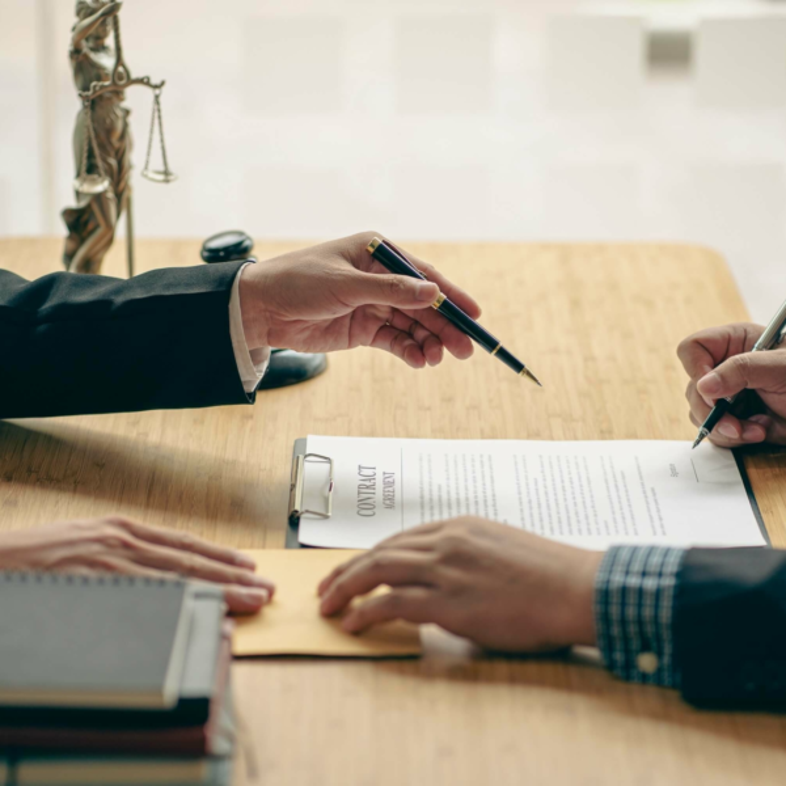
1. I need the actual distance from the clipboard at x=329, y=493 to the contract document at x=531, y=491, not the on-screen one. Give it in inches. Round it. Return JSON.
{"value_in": 5}
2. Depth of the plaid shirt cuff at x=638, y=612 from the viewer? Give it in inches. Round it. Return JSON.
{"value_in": 34}
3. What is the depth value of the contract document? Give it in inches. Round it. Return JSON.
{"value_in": 41}
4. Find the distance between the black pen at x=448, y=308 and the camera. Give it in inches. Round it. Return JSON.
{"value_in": 44}
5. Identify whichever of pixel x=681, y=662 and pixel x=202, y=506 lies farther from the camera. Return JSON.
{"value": "pixel x=202, y=506"}
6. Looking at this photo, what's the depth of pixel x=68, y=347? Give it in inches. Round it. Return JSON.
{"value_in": 43}
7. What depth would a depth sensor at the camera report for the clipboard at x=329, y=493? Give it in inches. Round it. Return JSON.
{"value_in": 41}
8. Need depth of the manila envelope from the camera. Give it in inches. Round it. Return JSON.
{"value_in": 36}
